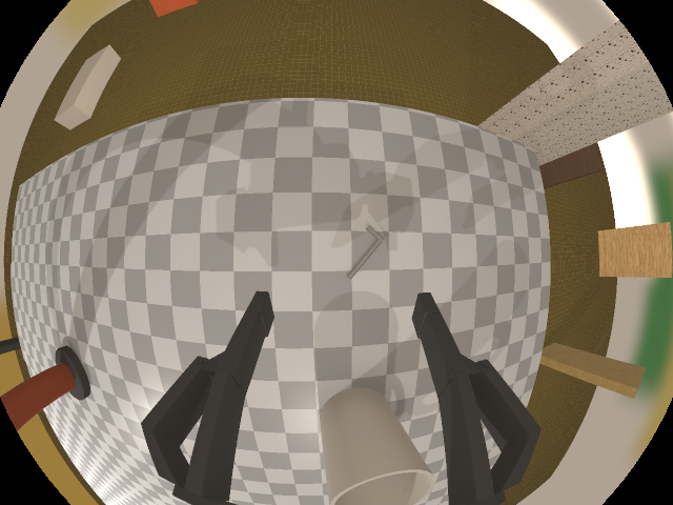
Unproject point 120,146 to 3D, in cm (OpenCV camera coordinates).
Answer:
(-28.2, -13.8, 17.8)

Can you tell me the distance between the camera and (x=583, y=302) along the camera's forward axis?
131.8 centimetres

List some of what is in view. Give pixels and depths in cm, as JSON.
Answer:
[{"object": "mug", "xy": [369, 452], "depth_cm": 11.0}, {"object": "hex key", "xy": [368, 251], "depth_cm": 20.4}]

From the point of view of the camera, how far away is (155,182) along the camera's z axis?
18.5cm

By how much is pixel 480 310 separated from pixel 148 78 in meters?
2.210

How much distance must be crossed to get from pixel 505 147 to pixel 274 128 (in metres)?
0.307

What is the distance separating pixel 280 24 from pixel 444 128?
1.845 meters

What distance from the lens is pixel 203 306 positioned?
0.189 m

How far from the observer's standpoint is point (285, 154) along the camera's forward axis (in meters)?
0.203

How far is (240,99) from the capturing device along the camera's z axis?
1010 millimetres

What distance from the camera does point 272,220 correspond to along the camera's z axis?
0.655ft

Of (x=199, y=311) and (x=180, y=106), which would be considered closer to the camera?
(x=199, y=311)

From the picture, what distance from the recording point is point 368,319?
20.6 cm

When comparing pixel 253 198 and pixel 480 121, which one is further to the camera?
pixel 480 121

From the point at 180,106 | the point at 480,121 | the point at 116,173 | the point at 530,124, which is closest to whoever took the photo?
the point at 116,173

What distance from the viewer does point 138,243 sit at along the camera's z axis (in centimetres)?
18.1

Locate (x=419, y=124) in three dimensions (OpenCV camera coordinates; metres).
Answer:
(0.095, -0.147, 0.222)

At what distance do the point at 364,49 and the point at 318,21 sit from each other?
0.498m
